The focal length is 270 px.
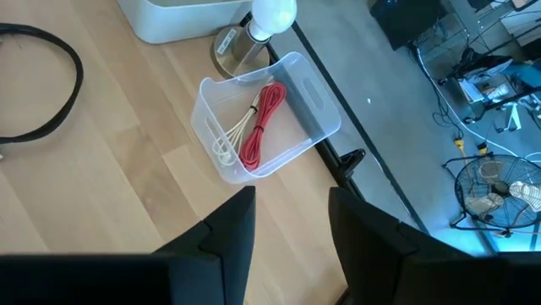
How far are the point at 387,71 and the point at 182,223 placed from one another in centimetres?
253.1

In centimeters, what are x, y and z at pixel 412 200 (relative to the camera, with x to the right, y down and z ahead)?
(105.2, 35.7, 201.2)

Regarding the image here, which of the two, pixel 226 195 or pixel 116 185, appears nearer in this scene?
pixel 116 185

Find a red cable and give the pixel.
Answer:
(257, 127)

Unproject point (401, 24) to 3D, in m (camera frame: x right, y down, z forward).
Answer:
(1.240, -1.187, 2.562)

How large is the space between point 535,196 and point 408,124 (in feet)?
3.16

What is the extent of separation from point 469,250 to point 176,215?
8.538ft

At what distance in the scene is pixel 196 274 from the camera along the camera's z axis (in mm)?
42

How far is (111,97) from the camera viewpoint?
0.34 metres

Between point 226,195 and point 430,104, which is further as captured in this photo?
point 430,104

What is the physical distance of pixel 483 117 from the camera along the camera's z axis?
302.6 cm

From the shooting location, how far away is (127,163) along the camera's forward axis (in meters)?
0.33

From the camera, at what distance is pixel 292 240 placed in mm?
407

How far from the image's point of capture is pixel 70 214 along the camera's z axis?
287mm

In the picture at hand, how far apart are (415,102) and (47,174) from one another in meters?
2.75

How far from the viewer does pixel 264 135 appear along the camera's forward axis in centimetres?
44.3

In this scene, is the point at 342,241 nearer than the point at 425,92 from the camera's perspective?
Yes

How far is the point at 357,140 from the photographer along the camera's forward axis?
1929mm
